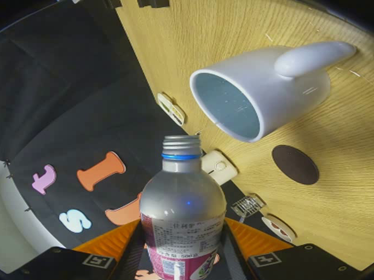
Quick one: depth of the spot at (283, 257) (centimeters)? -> 6.1cm
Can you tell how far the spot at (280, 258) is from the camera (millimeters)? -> 61mm
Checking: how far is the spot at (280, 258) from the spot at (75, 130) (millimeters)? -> 1188mm
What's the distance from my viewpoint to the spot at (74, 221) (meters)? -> 0.868m
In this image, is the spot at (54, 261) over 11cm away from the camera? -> No
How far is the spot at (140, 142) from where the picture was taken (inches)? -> 40.1in
